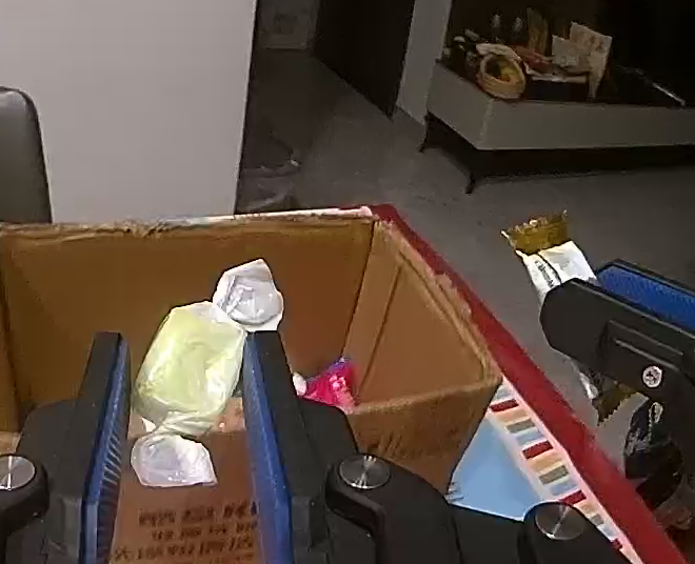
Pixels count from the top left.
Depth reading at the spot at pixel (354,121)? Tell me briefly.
2.81 metres from the camera.
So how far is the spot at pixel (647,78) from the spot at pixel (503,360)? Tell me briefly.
Approximately 2.84 metres.
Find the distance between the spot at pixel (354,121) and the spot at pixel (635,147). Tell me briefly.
It comes to 1.40 metres.
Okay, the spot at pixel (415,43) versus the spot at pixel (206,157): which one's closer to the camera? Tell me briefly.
It's the spot at pixel (206,157).
